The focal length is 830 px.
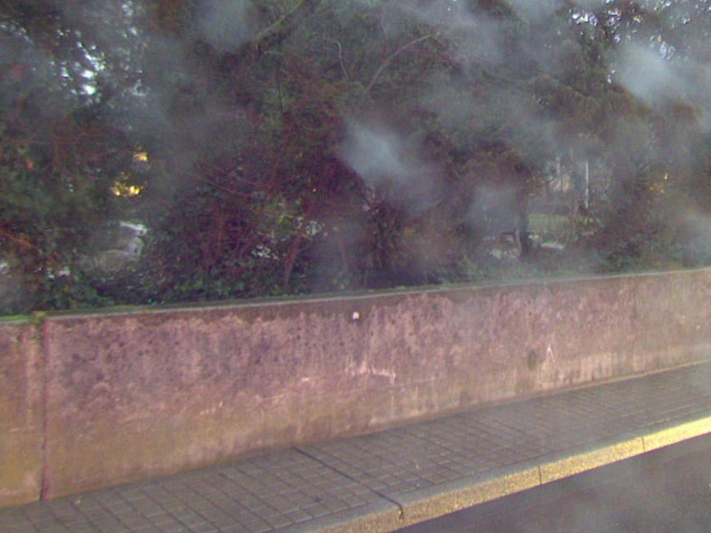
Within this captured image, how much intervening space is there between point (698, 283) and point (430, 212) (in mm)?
2511

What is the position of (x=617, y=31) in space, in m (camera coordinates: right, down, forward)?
(3.68, -3.17, 11.23)

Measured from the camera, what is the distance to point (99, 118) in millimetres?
6242

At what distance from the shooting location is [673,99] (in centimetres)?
842

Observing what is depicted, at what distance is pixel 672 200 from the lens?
9209 mm

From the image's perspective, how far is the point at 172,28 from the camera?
7.07 m

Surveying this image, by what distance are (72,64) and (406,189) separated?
2.71 meters

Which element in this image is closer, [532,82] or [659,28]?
[532,82]

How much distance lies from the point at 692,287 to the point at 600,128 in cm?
303

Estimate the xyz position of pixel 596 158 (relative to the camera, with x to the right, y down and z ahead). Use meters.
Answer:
(2.81, -1.21, 9.44)

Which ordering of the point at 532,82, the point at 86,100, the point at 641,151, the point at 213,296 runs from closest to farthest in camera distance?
the point at 86,100
the point at 213,296
the point at 532,82
the point at 641,151

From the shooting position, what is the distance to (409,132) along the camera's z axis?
6448 mm

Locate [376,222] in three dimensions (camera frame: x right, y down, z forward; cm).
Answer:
(18, -34, 662)

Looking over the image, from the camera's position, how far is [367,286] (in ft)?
22.8

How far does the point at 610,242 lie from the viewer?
364 inches

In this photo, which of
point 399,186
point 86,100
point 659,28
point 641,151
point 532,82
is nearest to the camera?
point 86,100

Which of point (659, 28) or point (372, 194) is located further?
point (659, 28)

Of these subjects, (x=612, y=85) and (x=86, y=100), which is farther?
(x=612, y=85)

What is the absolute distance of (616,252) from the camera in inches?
362

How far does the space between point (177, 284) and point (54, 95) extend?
1.57 meters

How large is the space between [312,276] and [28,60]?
2840 mm

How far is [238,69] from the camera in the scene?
8327 millimetres

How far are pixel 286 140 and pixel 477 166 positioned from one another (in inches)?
64.6
